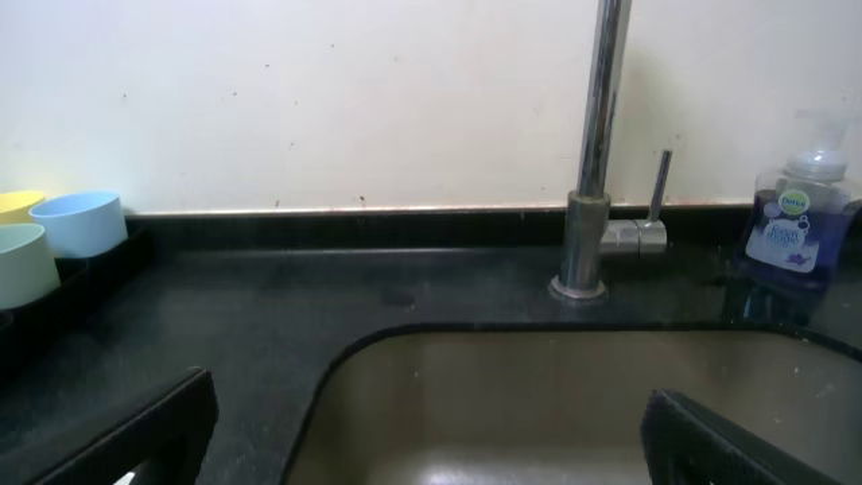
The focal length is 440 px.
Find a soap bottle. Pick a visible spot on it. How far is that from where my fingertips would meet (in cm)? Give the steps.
Where the fingertips would meet: at (430, 403), depth ≈ 9.7 cm
Soap bottle: at (806, 197), depth ≈ 39.2 cm
Ahead = object depth − fingertip depth = 39.2 − 9.7 = 29.5 cm
Right of the fingertips ≈ 33.7 cm
Down from the fingertips ≈ -7.9 cm
Straight-line distance = √(ahead² + right² + down²) = √(29.5² + 33.7² + (-7.9)²) = 45.5 cm
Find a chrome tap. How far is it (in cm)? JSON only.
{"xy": [597, 236], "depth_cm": 37.9}
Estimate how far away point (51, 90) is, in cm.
45.3
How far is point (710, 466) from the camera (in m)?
0.077
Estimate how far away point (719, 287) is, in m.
0.408
